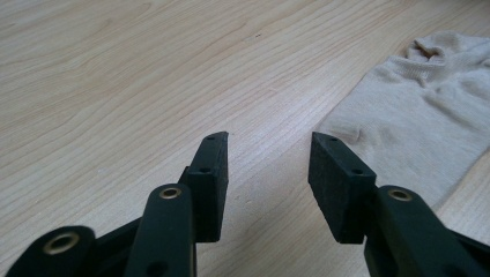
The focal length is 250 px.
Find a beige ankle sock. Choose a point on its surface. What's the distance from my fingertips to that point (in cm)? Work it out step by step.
Where the fingertips would meet: at (267, 152), depth ~ 11.2 cm
Beige ankle sock: at (410, 119), depth ~ 16.3 cm
Ahead = object depth - fingertip depth = 16.3 - 11.2 = 5.1 cm
Right of the fingertips ~ 9.9 cm
Down from the fingertips ~ -1.9 cm
Total distance = sqrt(ahead**2 + right**2 + down**2) = sqrt(5.1**2 + 9.9**2 + (-1.9)**2) = 11.3 cm
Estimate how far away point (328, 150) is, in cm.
8.7
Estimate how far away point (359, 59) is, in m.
0.195
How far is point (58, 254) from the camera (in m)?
0.050
